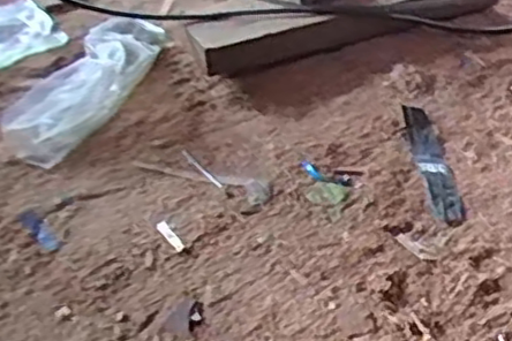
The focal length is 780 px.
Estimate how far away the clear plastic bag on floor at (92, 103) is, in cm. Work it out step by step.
Endpoints: (14, 155), (153, 24)
Physical span ≈ 23.1 cm
Apparent span = √((153 - 14)² + (155 - 24)²) = 191 px
Distance from the camera = focal length · physical span / apparent span = 780 · 23.1 / 191 = 94.3 cm
